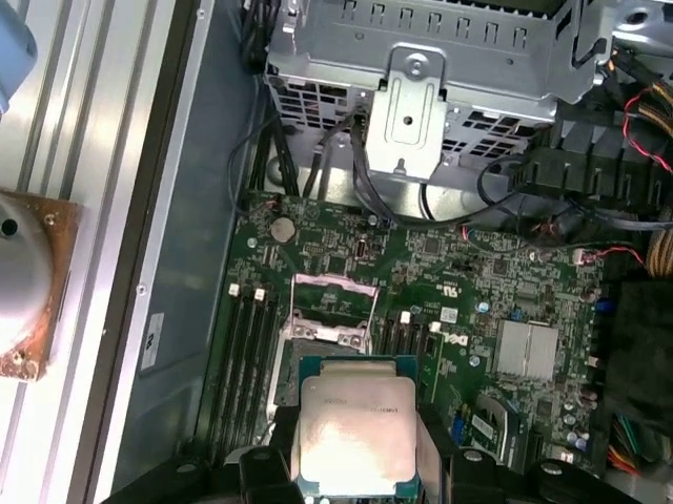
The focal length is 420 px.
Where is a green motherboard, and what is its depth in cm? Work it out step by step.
Pixel: (494, 312)
Edges: (216, 326), (590, 338)
Apparent span = √((590 − 216)² + (338 − 326)²) = 374 px
True span ≈ 30.3 cm
Distance from the camera = focal length × true span ÷ apparent span = 420 × 30.3 ÷ 374 = 34.0 cm
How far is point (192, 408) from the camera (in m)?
0.33
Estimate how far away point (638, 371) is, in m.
0.28
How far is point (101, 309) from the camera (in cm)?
36.4
